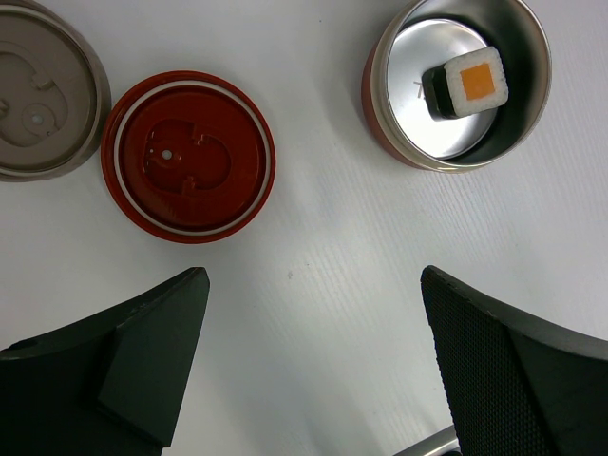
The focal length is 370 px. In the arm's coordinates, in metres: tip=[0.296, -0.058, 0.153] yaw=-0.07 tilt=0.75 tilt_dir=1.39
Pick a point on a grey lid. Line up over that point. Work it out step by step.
Grey lid: at (43, 90)
Spot straight below the gripper: (295, 231)
Offset right in the picture ≈ -0.170 m
Offset up in the picture ≈ 0.100 m
Picture right, in the arm's axes = (cos(yaw), sin(yaw)) = (cos(-0.07), sin(-0.07)) = (0.998, -0.070)
Picture up, in the arm's axes = (-sin(yaw), cos(yaw)) = (0.070, 0.998)
Move = offset right × picture right + offset up × picture up = -0.170 × (0.998, -0.070) + 0.100 × (0.070, 0.998) = (-0.163, 0.112) m
Target = tip + move = (0.296, -0.058) + (-0.163, 0.112) = (0.133, 0.054) m
Length of the move = √((-0.163)² + 0.112²) = 0.198 m
Lined up already (within 0.02 m)? 0.198 ≥ 0.02, so no
